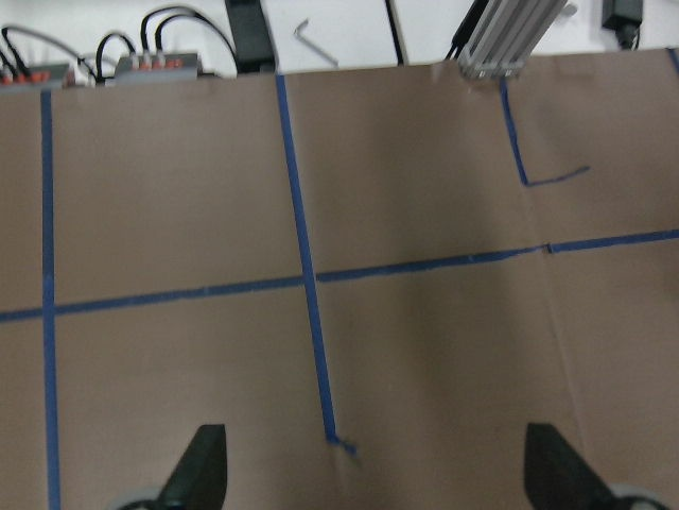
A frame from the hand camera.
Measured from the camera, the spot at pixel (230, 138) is 51 cm away.
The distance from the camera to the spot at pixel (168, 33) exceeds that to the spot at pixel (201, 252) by 13 cm.
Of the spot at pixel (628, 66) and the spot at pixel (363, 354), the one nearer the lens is the spot at pixel (363, 354).
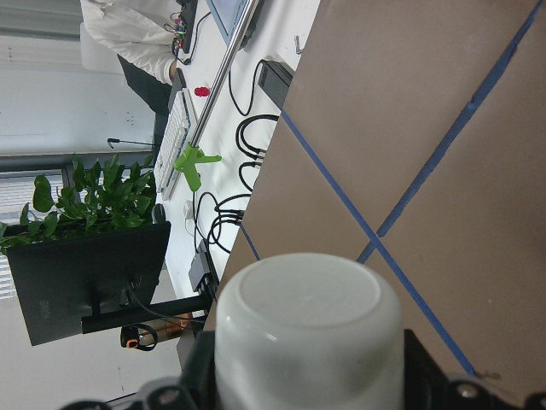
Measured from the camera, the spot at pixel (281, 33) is 67 cm away.
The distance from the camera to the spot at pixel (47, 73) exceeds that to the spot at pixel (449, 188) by 276 cm.
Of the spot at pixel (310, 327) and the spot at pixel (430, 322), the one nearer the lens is the spot at pixel (310, 327).
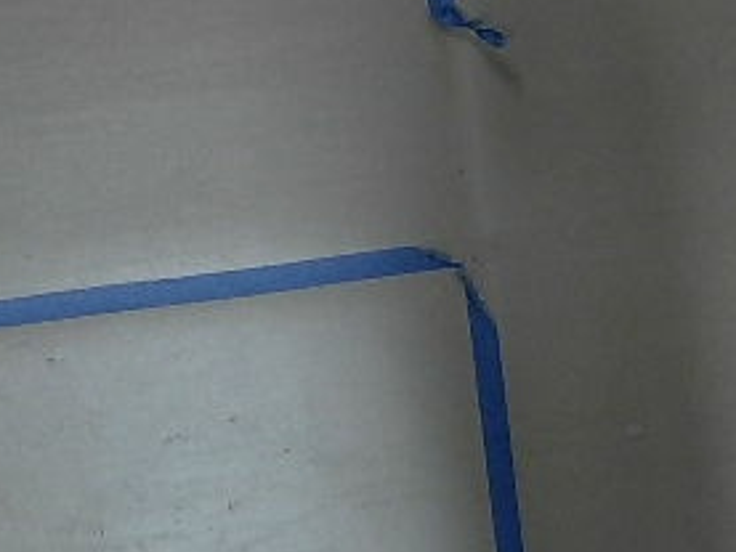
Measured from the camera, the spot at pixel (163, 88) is 44 cm away.
